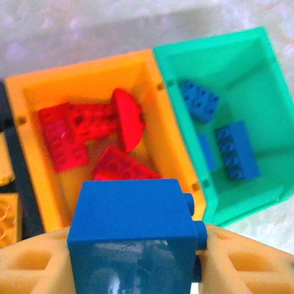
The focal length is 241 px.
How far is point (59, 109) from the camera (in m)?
0.233
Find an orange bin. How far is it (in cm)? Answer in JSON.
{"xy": [81, 64], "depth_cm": 19.1}
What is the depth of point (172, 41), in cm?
30.0
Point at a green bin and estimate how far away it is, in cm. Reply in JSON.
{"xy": [283, 122], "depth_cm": 23.5}
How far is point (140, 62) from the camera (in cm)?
20.3
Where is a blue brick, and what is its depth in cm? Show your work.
Position in the image: (133, 223)
Edge pixels: (67, 236), (206, 236)
Size in the image = 206 - 67 = 139 px
True size ≈ 4.4 cm
Depth = focal length * true size / size in the image = 241 * 4.4 / 139 = 7.6 cm
